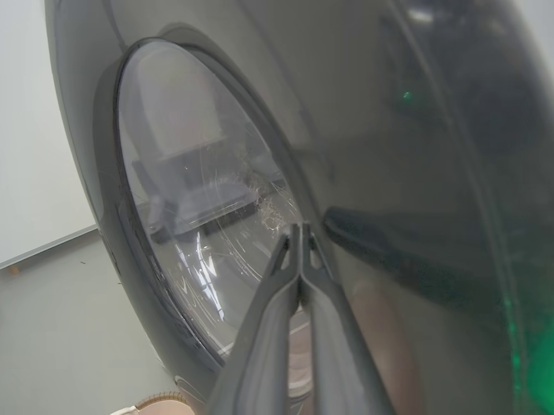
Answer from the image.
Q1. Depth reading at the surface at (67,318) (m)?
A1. 0.706 meters

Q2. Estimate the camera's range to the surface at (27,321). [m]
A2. 0.702 meters

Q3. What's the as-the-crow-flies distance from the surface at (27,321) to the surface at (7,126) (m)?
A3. 0.489 meters

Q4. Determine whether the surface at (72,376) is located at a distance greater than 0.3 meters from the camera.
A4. yep

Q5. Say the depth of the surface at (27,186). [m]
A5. 0.785 meters

